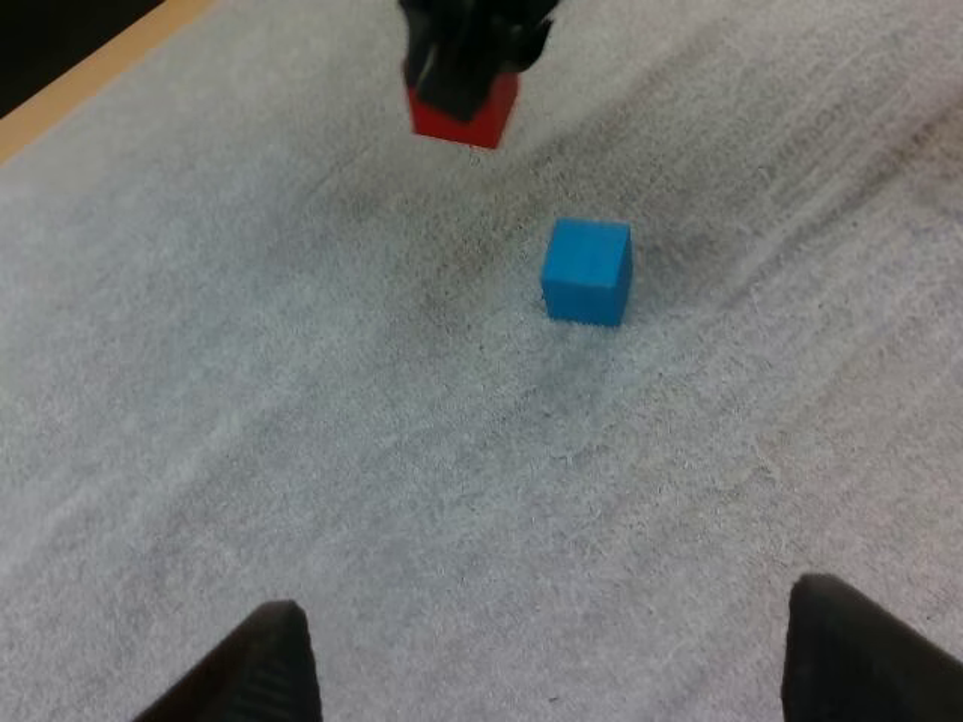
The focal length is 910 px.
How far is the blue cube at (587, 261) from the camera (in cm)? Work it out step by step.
Actual size ≈ 5.5 cm
Edge pixels: (582, 322), (592, 221)
Size in pixels = sqrt((592 - 582)^2 + (322 - 221)^2) = 101 px
Depth = focal length * actual size / size in pixels = 910 * 5.5 / 101 = 49.6 cm
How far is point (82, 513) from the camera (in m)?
0.492
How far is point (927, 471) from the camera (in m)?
0.429
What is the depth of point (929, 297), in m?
0.470
